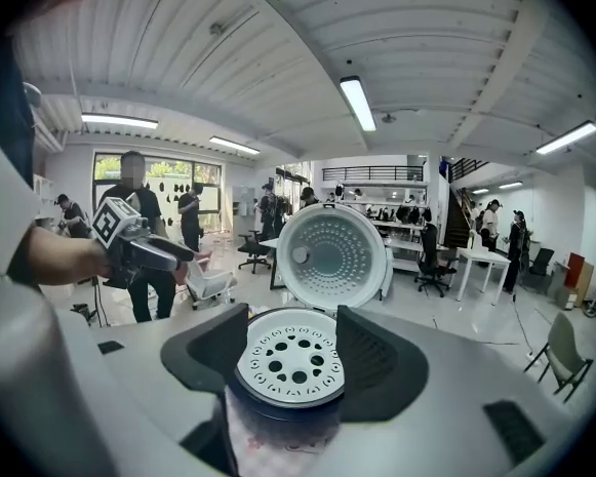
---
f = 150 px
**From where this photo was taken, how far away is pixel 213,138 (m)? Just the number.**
2.4

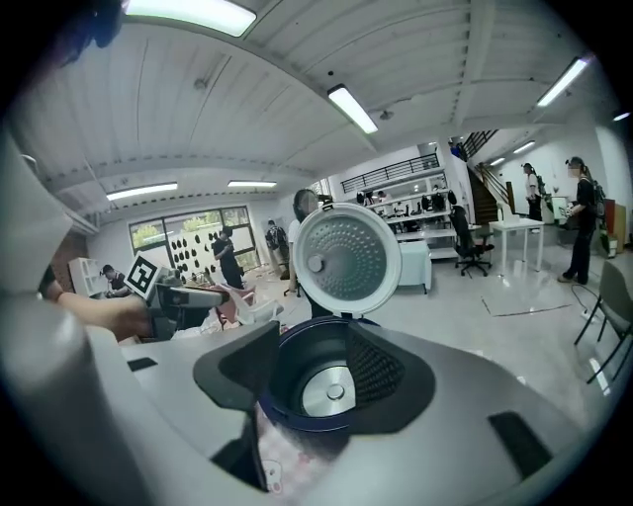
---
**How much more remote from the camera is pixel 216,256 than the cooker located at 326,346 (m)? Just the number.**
2.3

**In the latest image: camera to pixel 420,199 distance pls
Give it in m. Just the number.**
2.7

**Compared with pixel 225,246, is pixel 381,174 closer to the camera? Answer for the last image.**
No.

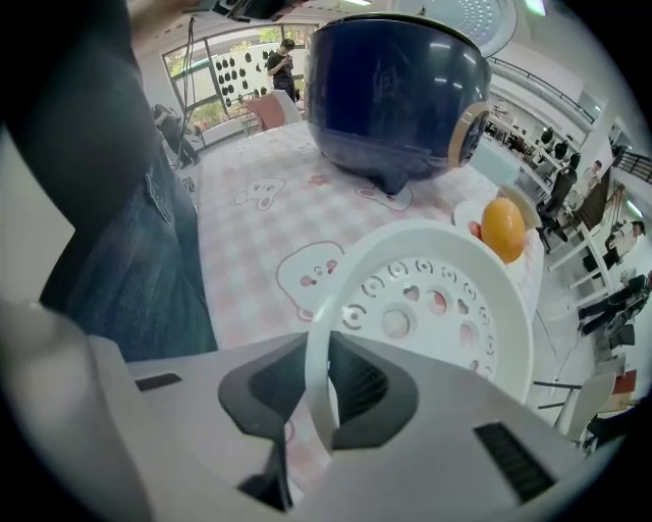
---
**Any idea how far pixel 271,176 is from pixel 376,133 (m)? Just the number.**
0.2

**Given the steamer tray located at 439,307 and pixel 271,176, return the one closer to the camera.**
steamer tray located at 439,307

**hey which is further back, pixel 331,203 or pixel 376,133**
pixel 331,203

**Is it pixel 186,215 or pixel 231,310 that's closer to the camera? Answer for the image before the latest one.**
pixel 231,310

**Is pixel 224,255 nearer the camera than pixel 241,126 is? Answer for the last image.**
Yes.

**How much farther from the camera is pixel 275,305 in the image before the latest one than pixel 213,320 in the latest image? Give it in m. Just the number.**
1.5

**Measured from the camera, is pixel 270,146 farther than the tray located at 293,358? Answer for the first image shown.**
Yes.

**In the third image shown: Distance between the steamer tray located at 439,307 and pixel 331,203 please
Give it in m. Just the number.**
0.2

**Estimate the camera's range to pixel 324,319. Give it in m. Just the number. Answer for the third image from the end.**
0.3

